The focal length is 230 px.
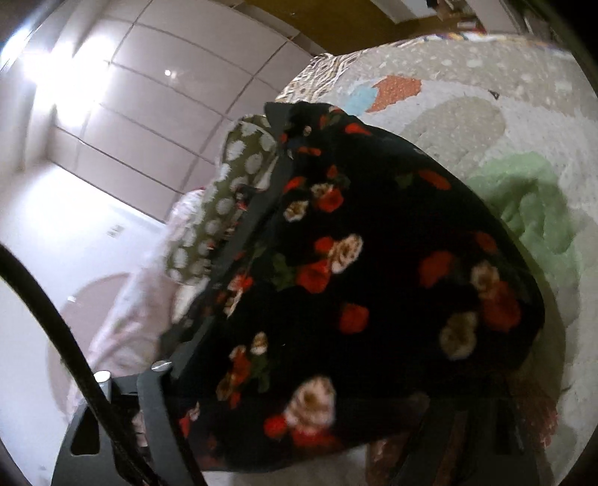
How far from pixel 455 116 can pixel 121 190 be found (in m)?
2.584

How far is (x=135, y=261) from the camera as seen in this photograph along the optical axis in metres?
1.640

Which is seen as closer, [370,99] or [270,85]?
[370,99]

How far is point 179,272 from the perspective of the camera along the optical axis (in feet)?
1.536

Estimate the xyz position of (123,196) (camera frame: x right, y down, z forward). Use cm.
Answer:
(-176.8, -63.6, 182.5)

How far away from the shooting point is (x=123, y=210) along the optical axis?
6.077ft

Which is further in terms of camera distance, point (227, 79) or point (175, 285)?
point (227, 79)

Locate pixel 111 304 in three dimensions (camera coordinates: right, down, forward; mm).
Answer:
(-1304, 334, 1221)

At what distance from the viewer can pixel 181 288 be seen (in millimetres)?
679

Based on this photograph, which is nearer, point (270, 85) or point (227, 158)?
point (227, 158)

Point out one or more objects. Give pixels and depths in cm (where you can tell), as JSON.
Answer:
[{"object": "pale pink pillow", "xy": [127, 322], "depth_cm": 50.9}, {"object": "patterned quilt", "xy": [486, 123]}]

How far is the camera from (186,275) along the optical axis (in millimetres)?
474

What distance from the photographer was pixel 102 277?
1.291 m

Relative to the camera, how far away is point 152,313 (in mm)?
575

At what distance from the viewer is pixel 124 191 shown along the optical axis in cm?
179.7

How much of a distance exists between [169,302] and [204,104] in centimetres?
165.4

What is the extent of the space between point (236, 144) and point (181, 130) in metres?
1.716

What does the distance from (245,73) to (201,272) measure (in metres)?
1.739
